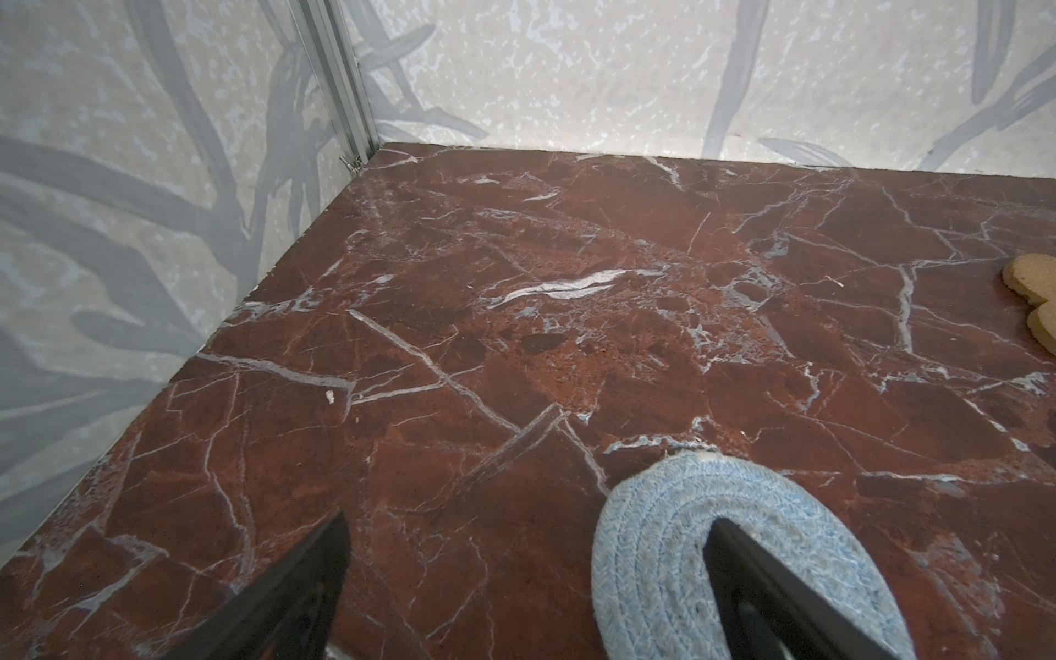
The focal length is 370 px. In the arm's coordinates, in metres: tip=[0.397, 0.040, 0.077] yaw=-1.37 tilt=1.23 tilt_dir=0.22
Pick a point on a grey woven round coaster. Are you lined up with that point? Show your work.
Grey woven round coaster: pixel (654, 601)
Spot straight below the gripper: (530, 600)
Offset right in the image ≈ 0.047 m
Offset up in the image ≈ -0.001 m
Image right, in the arm's axes = (cos(yaw), sin(yaw)) = (cos(-1.37), sin(-1.37)) = (0.199, -0.980)
Image up, in the arm's axes = (-sin(yaw), cos(yaw)) = (0.980, 0.199)
Move = offset right × image right + offset up × image up = 0.047 × (0.199, -0.980) + (-0.001) × (0.980, 0.199) = (0.008, -0.046) m
New position = tip + move = (0.397, 0.040) + (0.008, -0.046) = (0.405, -0.006) m
Distance to move = √(0.008² + (-0.046)²) = 0.047 m
Lined up (within 0.02 m)? 0.047 ≥ 0.02, so no
